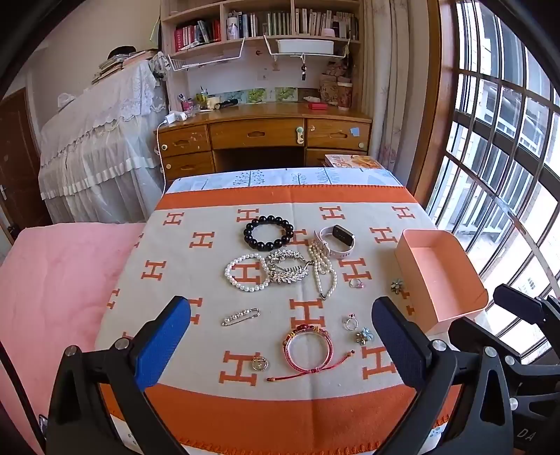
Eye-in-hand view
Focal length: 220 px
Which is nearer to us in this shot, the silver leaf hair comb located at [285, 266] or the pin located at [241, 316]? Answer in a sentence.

That would be the pin.

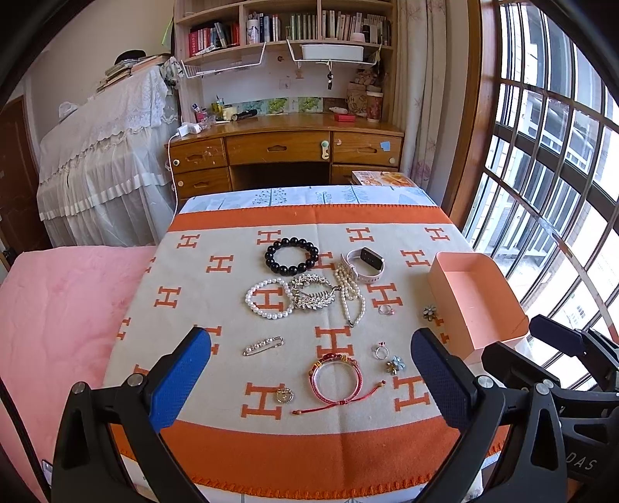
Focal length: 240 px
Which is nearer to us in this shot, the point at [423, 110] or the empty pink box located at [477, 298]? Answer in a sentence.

That would be the empty pink box located at [477, 298].

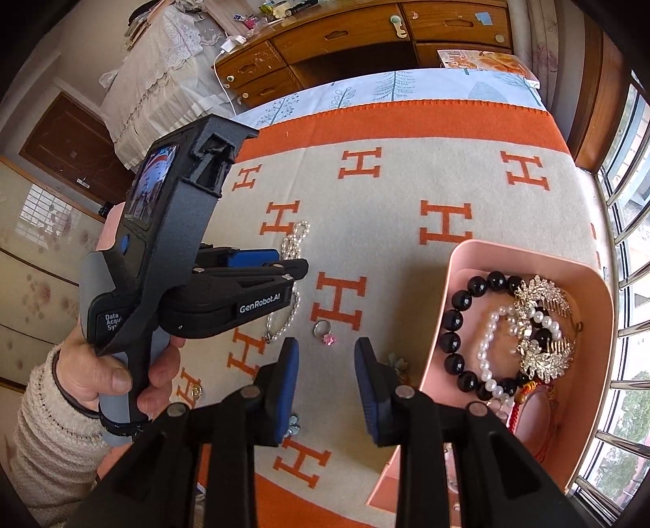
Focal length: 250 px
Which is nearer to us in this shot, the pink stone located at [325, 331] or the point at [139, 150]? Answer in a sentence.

That would be the pink stone located at [325, 331].

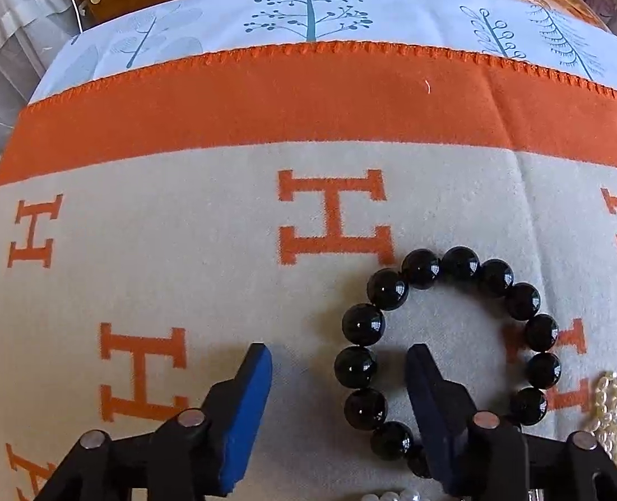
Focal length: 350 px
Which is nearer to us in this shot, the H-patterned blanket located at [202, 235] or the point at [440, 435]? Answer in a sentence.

That would be the point at [440, 435].

